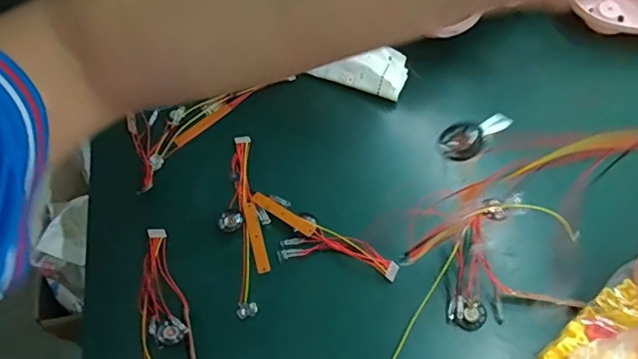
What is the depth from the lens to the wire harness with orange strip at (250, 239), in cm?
51.7
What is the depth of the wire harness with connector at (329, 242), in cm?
49.3
